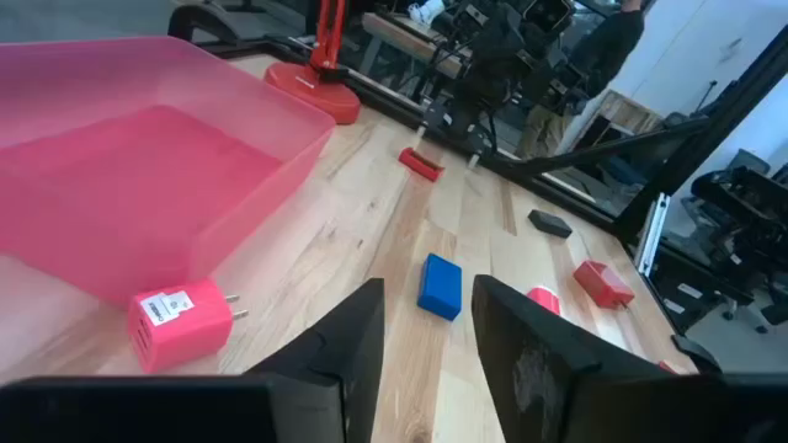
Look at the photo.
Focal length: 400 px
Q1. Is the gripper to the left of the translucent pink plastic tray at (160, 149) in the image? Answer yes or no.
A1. no

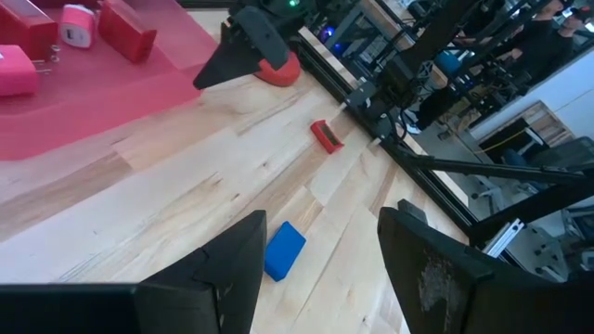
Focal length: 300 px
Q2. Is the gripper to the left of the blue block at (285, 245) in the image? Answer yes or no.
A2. no

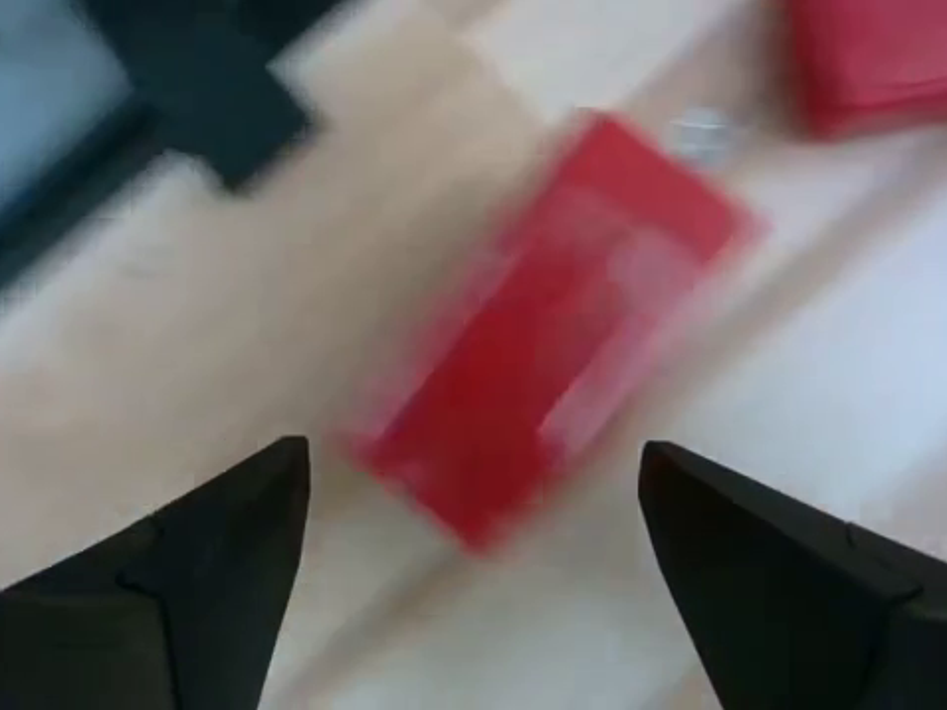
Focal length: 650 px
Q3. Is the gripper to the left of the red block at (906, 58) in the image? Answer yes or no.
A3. yes

